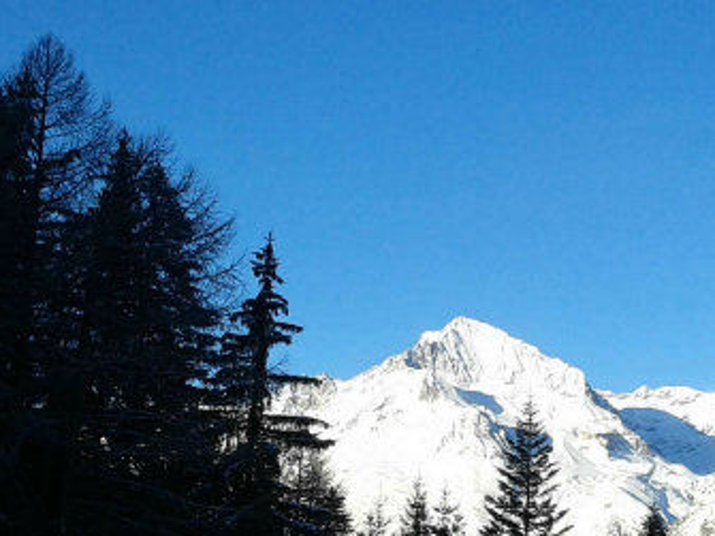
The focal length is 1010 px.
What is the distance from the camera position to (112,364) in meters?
18.4

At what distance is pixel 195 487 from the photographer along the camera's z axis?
79.1 feet

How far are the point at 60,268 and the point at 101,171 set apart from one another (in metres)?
2.16

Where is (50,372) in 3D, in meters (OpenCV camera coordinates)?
(-5.40, 1.90, 18.71)

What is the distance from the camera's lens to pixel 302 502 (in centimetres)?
2583

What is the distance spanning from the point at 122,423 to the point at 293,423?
655cm

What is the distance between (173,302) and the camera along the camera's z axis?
22.2 m

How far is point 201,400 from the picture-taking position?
23.1 m

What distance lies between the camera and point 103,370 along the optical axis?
18717 mm

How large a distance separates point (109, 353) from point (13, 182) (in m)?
3.62

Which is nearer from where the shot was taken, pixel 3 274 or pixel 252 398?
pixel 3 274

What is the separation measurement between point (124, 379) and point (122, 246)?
252cm

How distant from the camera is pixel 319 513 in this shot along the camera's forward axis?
24.0m

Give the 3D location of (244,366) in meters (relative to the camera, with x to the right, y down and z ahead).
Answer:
(-2.69, 2.42, 25.00)

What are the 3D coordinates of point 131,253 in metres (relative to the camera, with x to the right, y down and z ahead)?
(-4.19, -0.25, 19.75)

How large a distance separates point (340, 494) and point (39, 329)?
914 inches

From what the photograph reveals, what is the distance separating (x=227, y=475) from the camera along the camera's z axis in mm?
22260

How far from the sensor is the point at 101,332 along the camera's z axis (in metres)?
21.0

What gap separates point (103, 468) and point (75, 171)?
564cm
